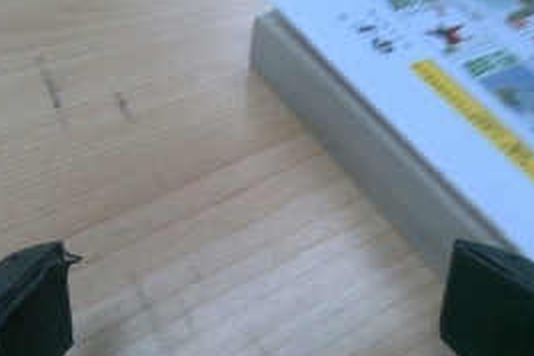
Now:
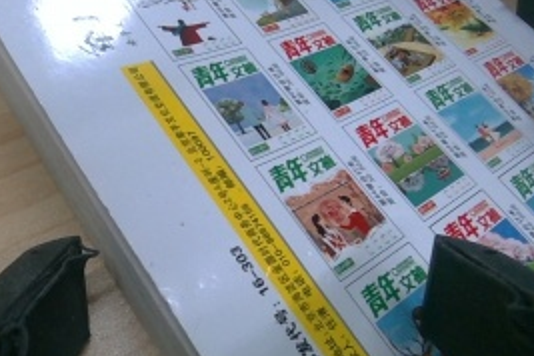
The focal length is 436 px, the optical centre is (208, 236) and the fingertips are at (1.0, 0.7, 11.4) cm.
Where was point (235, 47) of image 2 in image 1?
[493, 42]
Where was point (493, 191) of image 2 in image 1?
out of view
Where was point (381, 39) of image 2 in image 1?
out of view
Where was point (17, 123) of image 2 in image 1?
[300, 121]
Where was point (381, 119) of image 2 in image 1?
out of view
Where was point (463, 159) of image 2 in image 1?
out of view
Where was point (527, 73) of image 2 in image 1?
out of view
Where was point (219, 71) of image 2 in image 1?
[485, 63]
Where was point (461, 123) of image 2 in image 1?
out of view
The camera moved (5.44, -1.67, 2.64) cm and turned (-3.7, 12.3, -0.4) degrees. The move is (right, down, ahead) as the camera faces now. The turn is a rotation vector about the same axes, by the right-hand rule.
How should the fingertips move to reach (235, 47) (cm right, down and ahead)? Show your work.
In image 1: (493, 42)
Lens distortion: small
With the camera's turn undone = (493, 42) rotated by (3.7, -12.3, 0.4) degrees = (381, 32)
Parallax in x = 381 − 235 = 146 px
Pixels from centre = 381 − 208 = 173 px
Depth = (focal length × move right − pixels from centre × move ahead) ÷ parallax = (436 × 5.44 − 173 × 2.64) ÷ 146 = (2371.84 − 456.72) ÷ 146 = 1915.12 ÷ 146 = 13.1 cm
Right of the camera = (x − centre x) × depth ÷ focal length = (235 − 208) × 13.1 ÷ 436 = 0.8 cm
Down from the camera = (y − centre y) × depth ÷ focal length = (47 − 236) × 13.1 ÷ 436 = -5.7 cm
From the fingertips = (right, down, depth) − fingertips = (0.8, -5.7, 13.1) − (1.0, 0.7, 11.4) = (-0.2, -6.4, 1.7) cm
Between the fingers? no
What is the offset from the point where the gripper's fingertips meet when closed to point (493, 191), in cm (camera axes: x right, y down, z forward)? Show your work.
In image 1: out of view, so can't triangulate
Estimated depth ≈ 12.6 cm
Right of the camera = (x − centre x) × depth ÷ focal length = (493 − 208) × 12.6 ÷ 436 = 8.2 cm
Down from the camera = (y − centre y) × depth ÷ focal length = (191 − 236) × 12.6 ÷ 436 = -1.3 cm
From the fingertips = (right, down, depth) − fingertips = (8.2, -1.3, 12.6) − (1.0, 0.7, 11.4) = (7.2, -2.0, 1.2) cm
Between the fingers? no
